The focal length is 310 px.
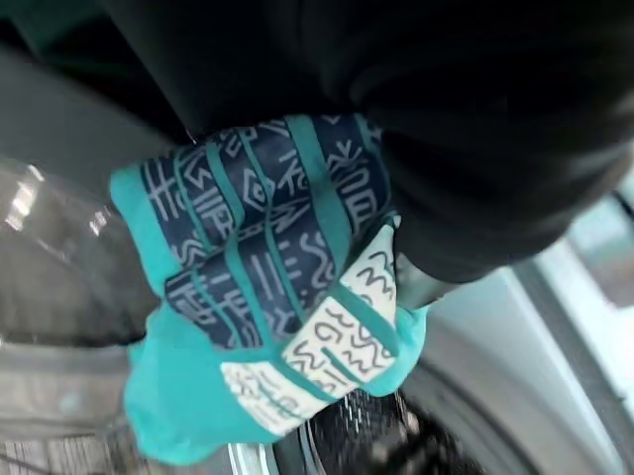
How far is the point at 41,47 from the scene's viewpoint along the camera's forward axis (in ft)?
0.422

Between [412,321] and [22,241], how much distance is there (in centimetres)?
28.4

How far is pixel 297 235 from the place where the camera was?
0.082 m

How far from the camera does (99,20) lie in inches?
4.83

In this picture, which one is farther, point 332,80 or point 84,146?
point 84,146

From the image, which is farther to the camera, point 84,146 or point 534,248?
point 84,146

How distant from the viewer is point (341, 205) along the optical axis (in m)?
0.083

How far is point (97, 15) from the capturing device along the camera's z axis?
0.398ft

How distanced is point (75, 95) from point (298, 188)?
0.145 meters

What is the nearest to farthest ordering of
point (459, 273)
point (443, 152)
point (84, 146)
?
point (443, 152) → point (459, 273) → point (84, 146)

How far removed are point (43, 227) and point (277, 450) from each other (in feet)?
1.423

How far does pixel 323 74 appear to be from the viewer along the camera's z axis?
0.227 feet

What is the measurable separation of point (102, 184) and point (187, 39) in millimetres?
148

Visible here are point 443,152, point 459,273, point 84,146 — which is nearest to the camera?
point 443,152

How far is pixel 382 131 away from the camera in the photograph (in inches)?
2.80

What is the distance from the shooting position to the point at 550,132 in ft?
0.154

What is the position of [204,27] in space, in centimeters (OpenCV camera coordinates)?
(-2.9, -5.6, 7.6)

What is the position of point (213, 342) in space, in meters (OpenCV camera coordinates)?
(-0.034, 0.027, 0.096)

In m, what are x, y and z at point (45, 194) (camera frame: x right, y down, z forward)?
(-0.182, -0.040, 0.203)

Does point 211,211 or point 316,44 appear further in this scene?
point 211,211

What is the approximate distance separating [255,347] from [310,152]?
0.195 feet

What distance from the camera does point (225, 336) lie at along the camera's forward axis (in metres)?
0.092

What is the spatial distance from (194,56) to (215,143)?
0.022 metres
